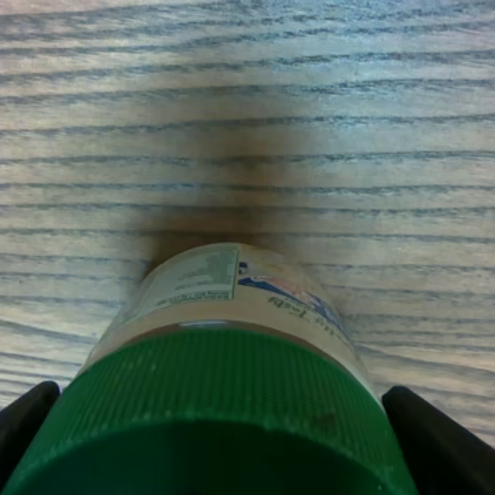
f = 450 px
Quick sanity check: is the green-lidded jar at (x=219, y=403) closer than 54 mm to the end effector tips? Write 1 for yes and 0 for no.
1
